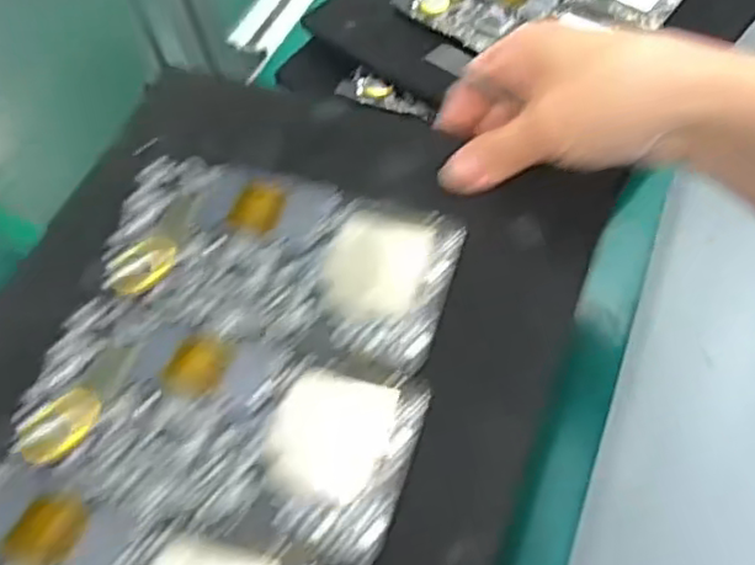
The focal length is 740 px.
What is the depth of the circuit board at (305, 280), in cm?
32.5
